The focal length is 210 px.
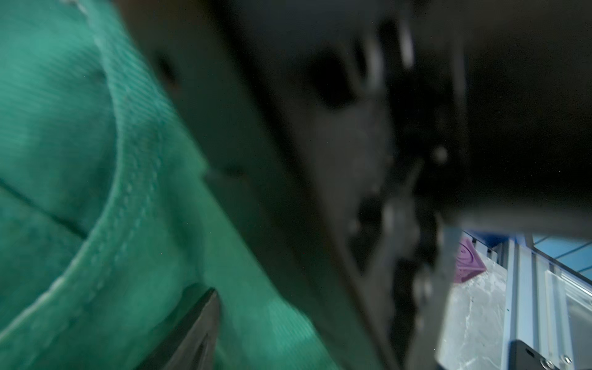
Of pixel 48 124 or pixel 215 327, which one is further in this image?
pixel 215 327

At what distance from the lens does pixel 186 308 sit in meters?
0.09

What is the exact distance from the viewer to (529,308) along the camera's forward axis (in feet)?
1.17

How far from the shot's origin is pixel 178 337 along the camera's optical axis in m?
0.07

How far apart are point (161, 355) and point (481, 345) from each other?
444 mm

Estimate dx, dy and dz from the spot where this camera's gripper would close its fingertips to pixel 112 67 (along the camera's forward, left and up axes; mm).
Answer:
(-41, 46, 78)

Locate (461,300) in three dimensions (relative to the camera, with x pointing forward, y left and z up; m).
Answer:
(0.347, -0.288, -0.187)

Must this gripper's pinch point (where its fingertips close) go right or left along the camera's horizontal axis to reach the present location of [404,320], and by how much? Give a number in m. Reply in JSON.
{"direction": "right", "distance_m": 0.026}

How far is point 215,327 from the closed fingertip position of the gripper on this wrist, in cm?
3.4

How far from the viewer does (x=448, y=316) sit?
1.074ft

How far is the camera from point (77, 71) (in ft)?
0.18

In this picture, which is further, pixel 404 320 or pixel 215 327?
pixel 215 327

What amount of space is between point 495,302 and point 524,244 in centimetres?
19.6

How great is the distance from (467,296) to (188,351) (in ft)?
1.51

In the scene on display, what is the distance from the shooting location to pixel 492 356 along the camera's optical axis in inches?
11.85

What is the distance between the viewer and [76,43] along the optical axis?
5.5cm

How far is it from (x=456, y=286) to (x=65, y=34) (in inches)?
20.09

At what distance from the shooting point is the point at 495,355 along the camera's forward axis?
30.3cm

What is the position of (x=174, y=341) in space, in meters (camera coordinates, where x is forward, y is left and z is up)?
(0.065, 0.036, -0.047)

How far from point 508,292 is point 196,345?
0.53 metres

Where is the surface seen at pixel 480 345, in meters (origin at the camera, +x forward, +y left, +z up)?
(0.308, -0.284, -0.228)

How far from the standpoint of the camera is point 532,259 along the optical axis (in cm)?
42.7

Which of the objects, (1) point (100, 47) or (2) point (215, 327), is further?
(2) point (215, 327)
